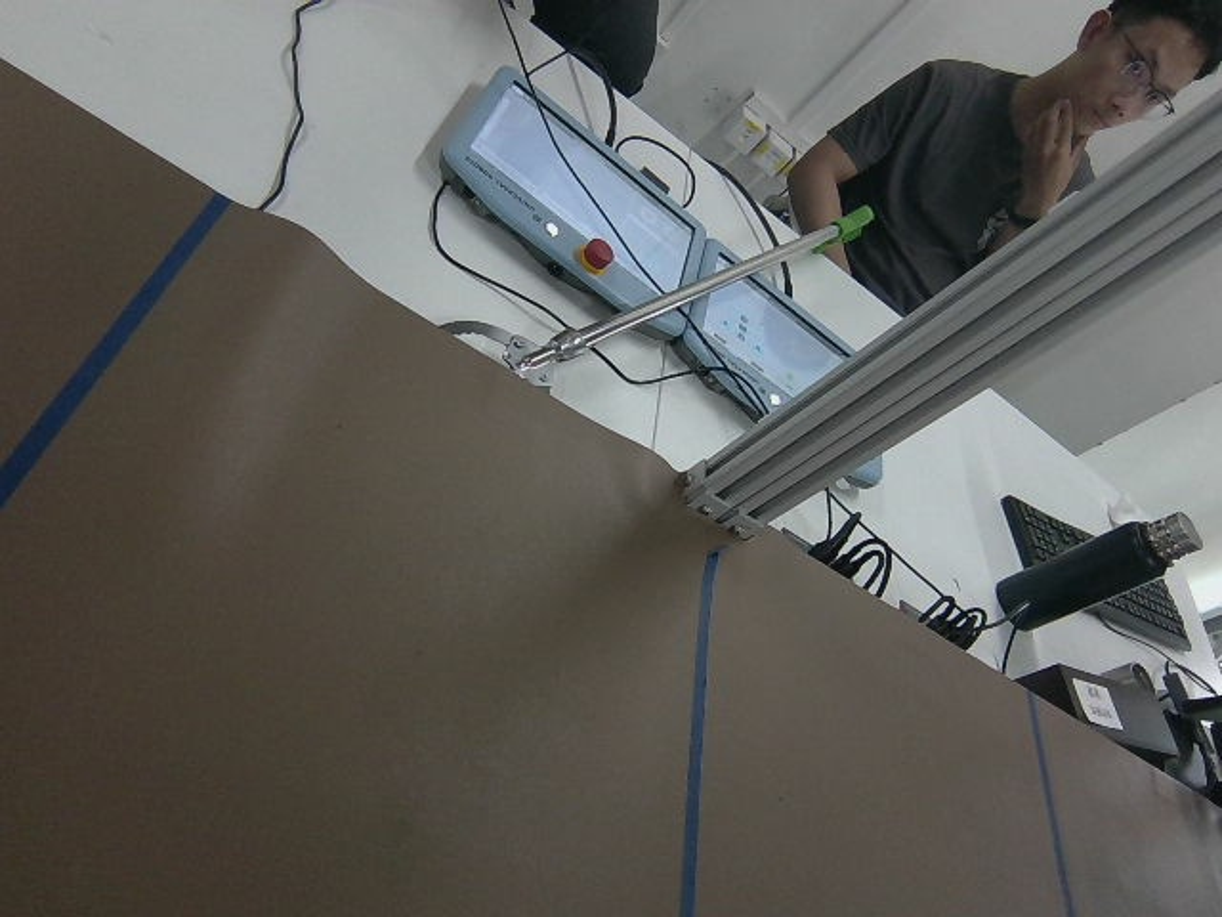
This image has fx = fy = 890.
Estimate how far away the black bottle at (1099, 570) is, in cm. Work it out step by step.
True size ~ 6.9 cm
Endpoints: (1087, 541), (1111, 597)
Size in the image = sqrt((1111 - 1087)**2 + (597 - 541)**2) = 61 px
Distance = focal length * true size / size in the image = 890 * 6.9 / 61 = 100.7 cm
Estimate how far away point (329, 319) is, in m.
0.539
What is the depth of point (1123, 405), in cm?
225.6
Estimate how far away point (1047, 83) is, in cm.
152.8
